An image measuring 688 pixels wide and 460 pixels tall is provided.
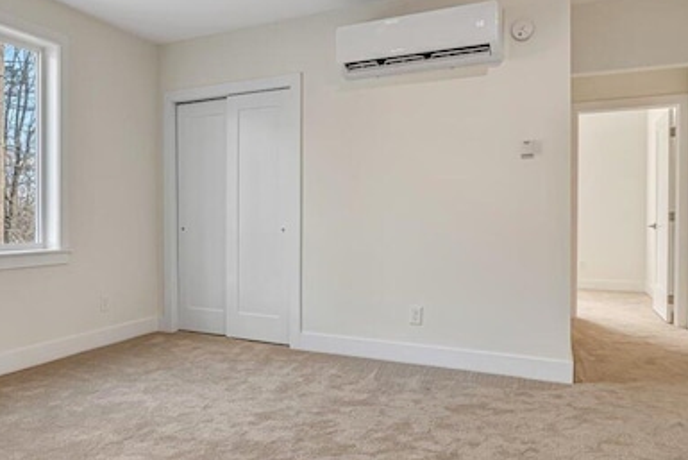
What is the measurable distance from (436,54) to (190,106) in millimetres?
2227

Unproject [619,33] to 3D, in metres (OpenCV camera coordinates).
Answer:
(1.94, -1.41, 4.08)

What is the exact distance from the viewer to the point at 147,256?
4586mm

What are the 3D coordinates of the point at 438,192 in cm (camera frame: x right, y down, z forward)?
(63, -26, 378)

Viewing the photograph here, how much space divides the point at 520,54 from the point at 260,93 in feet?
6.39

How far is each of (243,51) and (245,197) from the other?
1205 millimetres

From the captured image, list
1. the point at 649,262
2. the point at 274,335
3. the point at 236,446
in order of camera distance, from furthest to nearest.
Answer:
the point at 649,262
the point at 274,335
the point at 236,446

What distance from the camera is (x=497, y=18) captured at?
11.0ft

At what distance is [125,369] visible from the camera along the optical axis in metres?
3.47

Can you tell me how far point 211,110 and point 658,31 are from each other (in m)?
3.37

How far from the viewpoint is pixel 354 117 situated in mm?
3980

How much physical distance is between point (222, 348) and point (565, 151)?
277 centimetres

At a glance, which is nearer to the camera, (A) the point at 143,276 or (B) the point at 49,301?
(B) the point at 49,301

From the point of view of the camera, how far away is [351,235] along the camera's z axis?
4.03m

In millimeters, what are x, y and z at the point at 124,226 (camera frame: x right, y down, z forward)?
(-1844, -31, 4313)

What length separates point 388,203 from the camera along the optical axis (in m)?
3.90

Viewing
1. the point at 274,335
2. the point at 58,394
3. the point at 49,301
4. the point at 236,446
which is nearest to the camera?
the point at 236,446

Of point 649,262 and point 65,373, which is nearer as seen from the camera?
point 65,373

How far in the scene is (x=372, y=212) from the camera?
395cm

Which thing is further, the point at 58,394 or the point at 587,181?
the point at 587,181

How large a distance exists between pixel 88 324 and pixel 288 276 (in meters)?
1.59

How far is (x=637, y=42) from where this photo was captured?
159 inches

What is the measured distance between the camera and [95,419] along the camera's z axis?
261 centimetres
